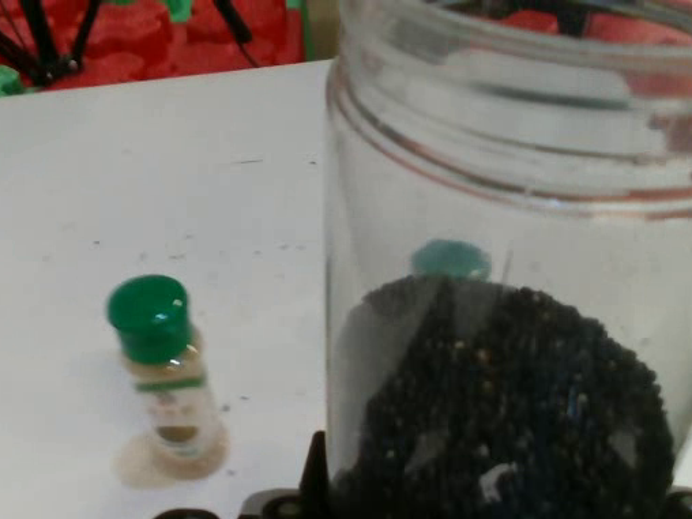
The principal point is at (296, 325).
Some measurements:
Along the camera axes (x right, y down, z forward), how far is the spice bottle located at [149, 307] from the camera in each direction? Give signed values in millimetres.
-63, -8, 353
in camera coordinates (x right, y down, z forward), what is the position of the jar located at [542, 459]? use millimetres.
34, 18, 114
